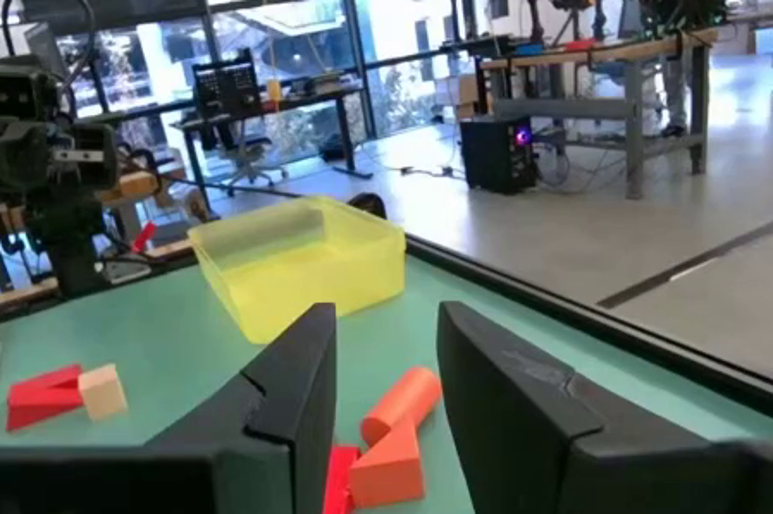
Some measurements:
Question: lateral offset of the orange cylinder at pixel (408, 401) from the gripper fingers? Answer in a sentence.
Answer: For the fingers to line up with the orange cylinder at pixel (408, 401), the hand should shift 3.0 cm to the right.

Question: What's the distance between the gripper's fingertips and the orange triangle block at pixel (386, 473)? Answer in a sentence.
Answer: The Euclidean distance from the gripper fingertips to the orange triangle block at pixel (386, 473) is 23.5 cm.

Question: To aim straight at the orange cylinder at pixel (408, 401), how far up or down in the end effector's frame should the gripper travel? Answer in a sentence.
Answer: For the arm to point straight at the orange cylinder at pixel (408, 401), its up/down shift in the gripper's own frame is 17.4 cm down.

Question: Compute the depth of the orange cylinder at pixel (408, 401) in camera coordinates. Answer in a sentence.
Answer: The orange cylinder at pixel (408, 401) appears at a camera distance of 36.6 cm.

